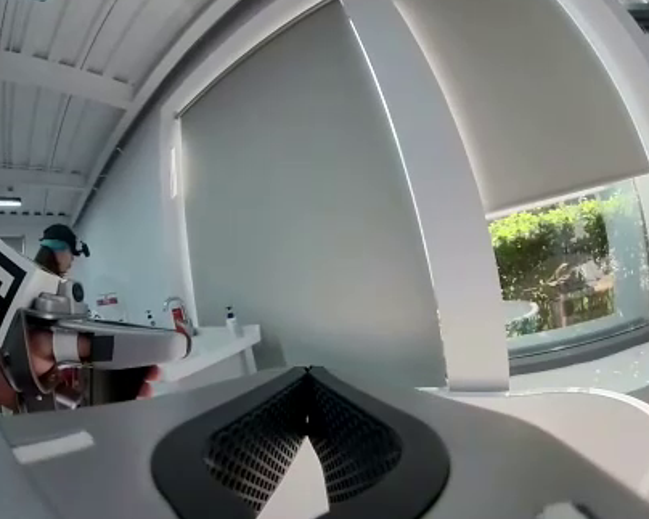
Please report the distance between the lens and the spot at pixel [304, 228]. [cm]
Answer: 113.9cm.
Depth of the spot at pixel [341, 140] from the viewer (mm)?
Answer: 1025mm.
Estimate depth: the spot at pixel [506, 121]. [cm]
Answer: 70.3cm.
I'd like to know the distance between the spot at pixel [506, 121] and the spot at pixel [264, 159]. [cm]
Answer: 113.6cm.
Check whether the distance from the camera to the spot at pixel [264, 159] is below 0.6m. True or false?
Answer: False.
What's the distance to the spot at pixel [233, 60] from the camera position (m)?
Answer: 1.305m.
